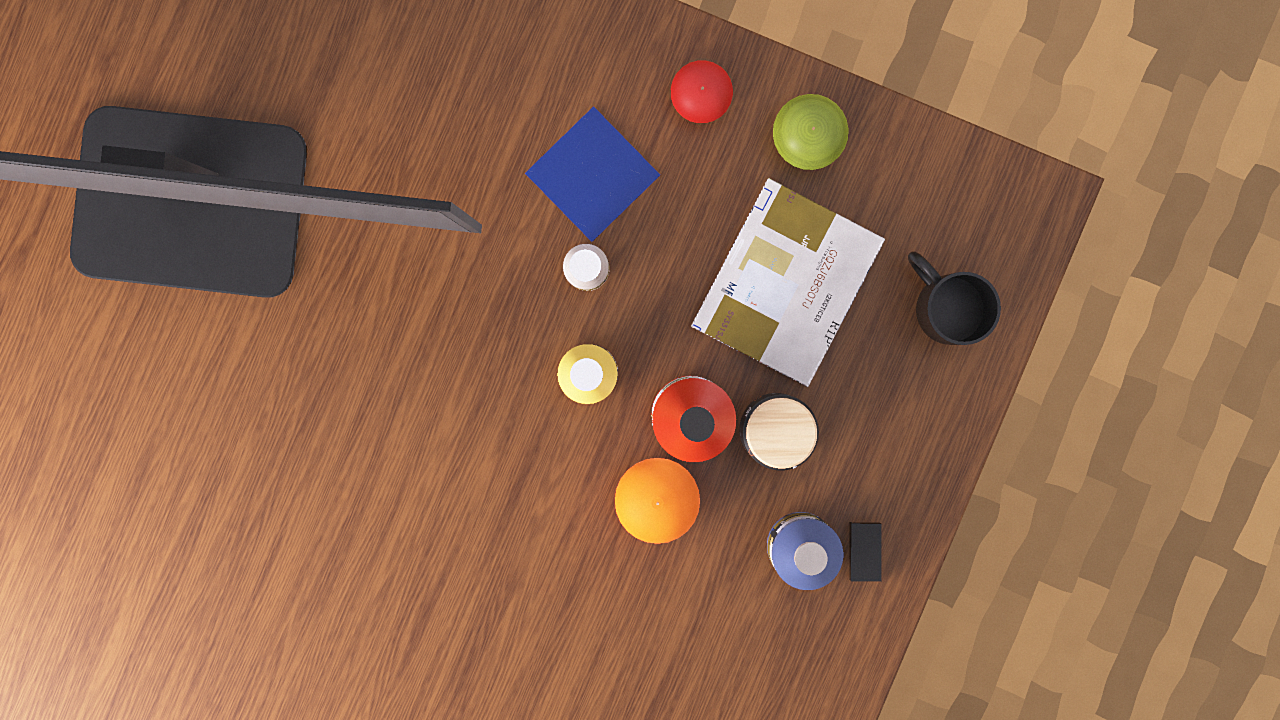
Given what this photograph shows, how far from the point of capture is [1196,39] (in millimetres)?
3125

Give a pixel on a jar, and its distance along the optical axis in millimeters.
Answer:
[779,431], 2296 millimeters

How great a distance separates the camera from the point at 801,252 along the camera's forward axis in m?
2.375

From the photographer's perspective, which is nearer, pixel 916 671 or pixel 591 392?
pixel 591 392

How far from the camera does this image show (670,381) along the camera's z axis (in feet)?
7.829

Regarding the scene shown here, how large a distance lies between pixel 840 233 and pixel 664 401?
29.1 centimetres

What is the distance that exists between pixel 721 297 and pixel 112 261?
597mm

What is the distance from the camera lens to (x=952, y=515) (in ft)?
7.886

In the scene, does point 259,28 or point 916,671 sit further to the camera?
point 916,671

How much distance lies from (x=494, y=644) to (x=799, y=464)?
14.06 inches

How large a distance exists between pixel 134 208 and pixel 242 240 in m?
0.110

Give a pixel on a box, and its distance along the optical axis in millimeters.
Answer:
[788, 282], 2375 millimeters

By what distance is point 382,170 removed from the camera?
2.401 metres

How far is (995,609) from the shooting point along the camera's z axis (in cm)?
313.0

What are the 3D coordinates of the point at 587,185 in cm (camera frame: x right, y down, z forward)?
(-5.2, -17.1, 239.9)

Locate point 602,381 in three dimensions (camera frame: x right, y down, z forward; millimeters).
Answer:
(-35, 20, 2282)

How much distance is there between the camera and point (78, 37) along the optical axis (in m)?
2.400

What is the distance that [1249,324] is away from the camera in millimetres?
3127
